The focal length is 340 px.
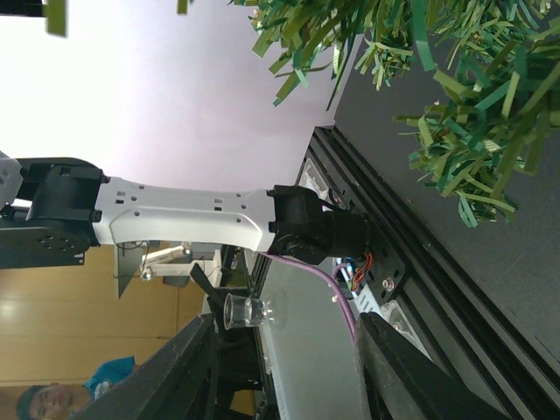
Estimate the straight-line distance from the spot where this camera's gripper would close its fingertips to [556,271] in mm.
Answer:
251

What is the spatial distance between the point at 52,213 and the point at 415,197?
1.281 feet

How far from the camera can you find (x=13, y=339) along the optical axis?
306.6 centimetres

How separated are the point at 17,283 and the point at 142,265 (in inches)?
113.68

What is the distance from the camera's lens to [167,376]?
5.9 centimetres

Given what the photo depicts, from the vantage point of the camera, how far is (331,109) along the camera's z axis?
2.254 feet

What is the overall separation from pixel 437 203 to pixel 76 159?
0.395 m

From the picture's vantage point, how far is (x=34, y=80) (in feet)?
1.817

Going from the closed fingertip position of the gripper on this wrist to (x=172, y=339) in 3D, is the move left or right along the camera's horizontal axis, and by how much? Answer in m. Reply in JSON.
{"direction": "left", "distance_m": 0.025}

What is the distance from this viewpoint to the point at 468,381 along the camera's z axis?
30.4 centimetres

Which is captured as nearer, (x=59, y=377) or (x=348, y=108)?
(x=348, y=108)

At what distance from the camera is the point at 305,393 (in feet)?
2.008

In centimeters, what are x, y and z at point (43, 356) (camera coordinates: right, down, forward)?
(-209.4, 130.6, 303.9)

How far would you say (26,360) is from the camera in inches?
117.85

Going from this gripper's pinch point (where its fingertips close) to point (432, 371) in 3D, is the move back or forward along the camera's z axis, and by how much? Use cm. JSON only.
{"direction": "back", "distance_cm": 3.5}

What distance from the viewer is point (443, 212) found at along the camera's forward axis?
35.6 centimetres

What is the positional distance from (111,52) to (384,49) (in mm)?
562

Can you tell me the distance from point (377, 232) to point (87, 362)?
3.496 metres

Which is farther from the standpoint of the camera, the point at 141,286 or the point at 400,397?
the point at 141,286

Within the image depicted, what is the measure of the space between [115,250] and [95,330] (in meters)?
2.777

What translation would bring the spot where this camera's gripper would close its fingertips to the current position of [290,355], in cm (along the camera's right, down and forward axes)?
(2.5, 26.3, 60.5)

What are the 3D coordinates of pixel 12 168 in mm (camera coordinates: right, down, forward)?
(-260, -42, 334)

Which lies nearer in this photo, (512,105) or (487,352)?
(512,105)

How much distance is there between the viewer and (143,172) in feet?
2.312

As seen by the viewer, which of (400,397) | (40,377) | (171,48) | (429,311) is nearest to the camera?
(400,397)

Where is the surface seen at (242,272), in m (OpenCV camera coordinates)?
(-0.126, 0.229, 1.283)

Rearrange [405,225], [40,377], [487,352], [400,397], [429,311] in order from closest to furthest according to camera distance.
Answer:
1. [400,397]
2. [487,352]
3. [429,311]
4. [405,225]
5. [40,377]
